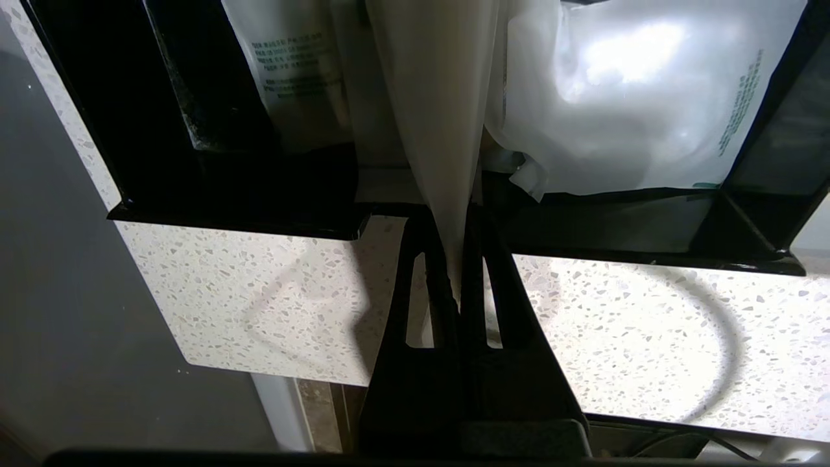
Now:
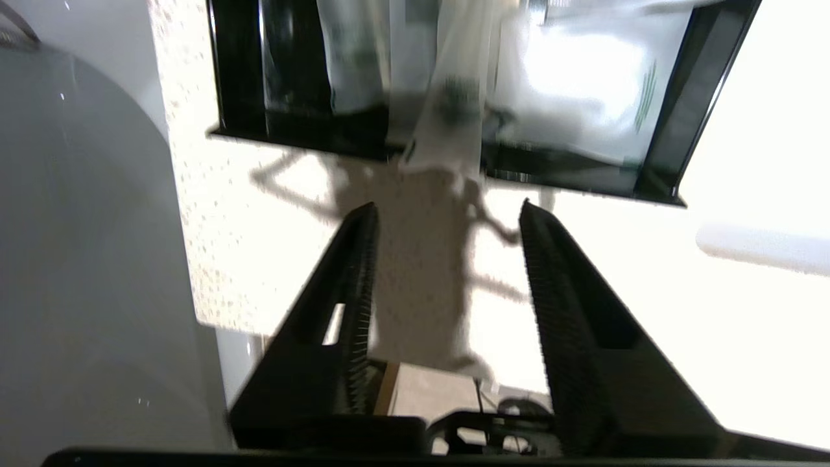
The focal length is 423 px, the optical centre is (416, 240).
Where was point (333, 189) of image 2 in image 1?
hidden
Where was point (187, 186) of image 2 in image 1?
[133, 236]
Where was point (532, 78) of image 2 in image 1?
[563, 102]
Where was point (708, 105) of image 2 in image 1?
out of view
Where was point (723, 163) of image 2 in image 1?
out of view
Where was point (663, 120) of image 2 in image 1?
[758, 128]
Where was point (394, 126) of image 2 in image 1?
[366, 171]
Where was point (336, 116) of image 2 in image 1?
[288, 154]
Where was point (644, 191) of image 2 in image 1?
[734, 252]
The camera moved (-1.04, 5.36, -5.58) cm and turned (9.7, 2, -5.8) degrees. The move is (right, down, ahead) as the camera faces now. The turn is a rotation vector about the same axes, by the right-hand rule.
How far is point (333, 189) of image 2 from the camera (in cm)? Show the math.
Match in image 1: hidden, so can't triangulate
Depth by eye ≈ 25.4 cm
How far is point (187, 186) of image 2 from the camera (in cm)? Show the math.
Match in image 1: (133, 236)
Lens distortion: small
Corrected for the turn = (133, 236) rotated by (-9.7, -2, 5.8) degrees = (107, 278)
Disparity in y = 278 - 186 = 92 px
Pixels from centre = 278 - 240 = 38 px
Depth = (focal length × move down - pixels from centre × move ahead) / disparity = (423 × 5.36 - 38 × (-5.58)) / 92 = (2267.28 - (-212.04)) / 92 = 2479.32 / 92 = 26.9 cm
